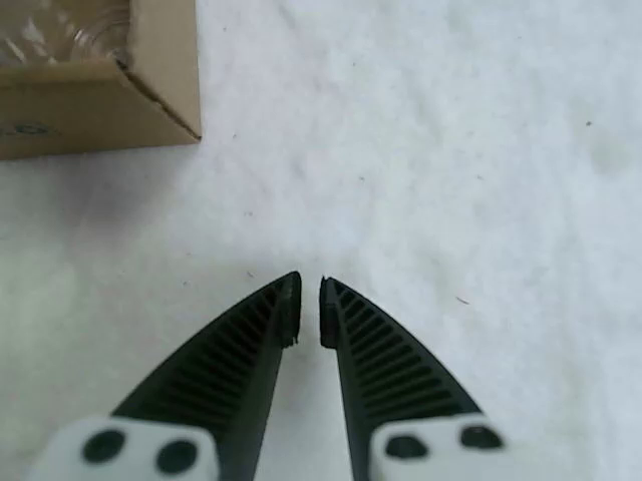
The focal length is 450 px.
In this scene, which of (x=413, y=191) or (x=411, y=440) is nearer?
(x=411, y=440)

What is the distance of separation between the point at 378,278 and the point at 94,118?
102 millimetres

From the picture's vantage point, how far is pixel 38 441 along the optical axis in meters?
0.16

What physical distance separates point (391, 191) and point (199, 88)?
8.1 cm

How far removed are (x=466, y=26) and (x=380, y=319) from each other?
11.7 cm

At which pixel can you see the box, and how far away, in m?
[100,95], 0.113 m

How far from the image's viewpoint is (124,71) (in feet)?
0.34

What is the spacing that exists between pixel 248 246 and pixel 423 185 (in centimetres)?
6.6

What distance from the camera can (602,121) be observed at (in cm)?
16.2

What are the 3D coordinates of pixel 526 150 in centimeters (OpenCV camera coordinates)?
(7.5, -3.0, 16.2)

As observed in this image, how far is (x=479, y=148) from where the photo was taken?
0.16 metres

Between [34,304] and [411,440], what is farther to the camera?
[34,304]

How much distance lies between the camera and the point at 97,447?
2.94 inches

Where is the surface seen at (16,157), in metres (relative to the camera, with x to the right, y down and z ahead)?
(-0.109, -0.029, 0.167)

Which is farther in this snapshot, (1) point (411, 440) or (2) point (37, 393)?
(2) point (37, 393)

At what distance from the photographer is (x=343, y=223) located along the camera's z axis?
0.16m

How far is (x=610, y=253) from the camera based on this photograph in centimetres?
15.7

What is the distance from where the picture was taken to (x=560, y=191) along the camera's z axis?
160 mm
